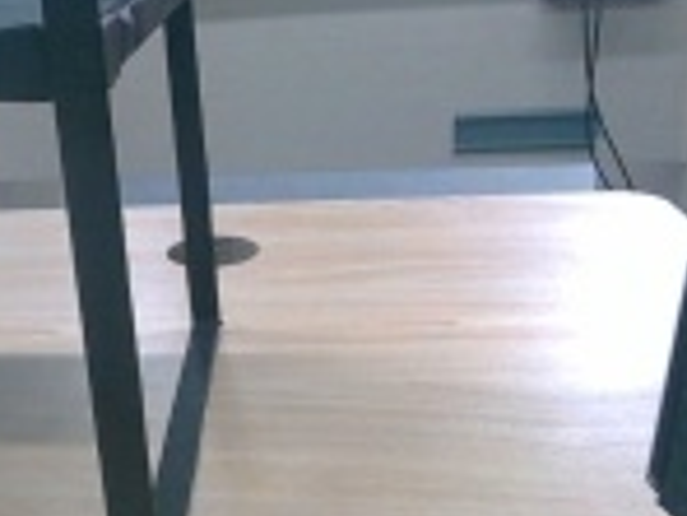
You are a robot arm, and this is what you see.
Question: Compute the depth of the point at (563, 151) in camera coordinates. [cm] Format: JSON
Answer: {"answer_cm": 168.5}

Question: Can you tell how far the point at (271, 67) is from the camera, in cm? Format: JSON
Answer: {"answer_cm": 163.5}

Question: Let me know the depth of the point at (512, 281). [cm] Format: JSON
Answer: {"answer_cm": 50.6}

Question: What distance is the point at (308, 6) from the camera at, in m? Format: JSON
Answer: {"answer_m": 1.605}

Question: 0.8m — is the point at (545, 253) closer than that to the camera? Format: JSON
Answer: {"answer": true}

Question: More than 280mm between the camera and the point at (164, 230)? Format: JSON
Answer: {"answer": true}

